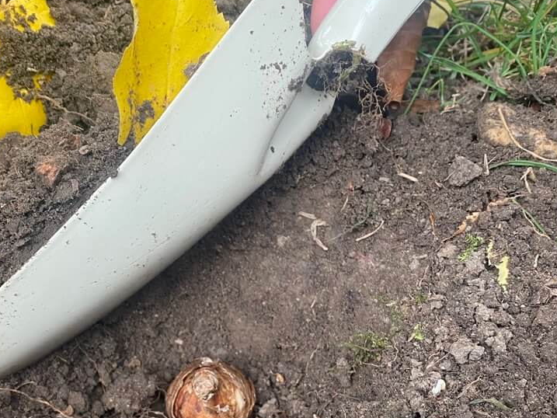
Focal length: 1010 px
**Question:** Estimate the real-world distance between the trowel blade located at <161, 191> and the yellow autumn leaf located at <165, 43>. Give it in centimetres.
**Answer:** about 5.8 centimetres

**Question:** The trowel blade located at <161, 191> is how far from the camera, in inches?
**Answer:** about 13.7 inches

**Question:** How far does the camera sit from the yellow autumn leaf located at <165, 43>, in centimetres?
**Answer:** about 36.5 centimetres

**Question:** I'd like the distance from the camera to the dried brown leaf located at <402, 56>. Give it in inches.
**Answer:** about 16.9 inches

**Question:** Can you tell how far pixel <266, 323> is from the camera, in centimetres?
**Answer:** about 39.6 centimetres

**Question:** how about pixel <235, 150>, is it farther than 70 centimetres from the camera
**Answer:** no

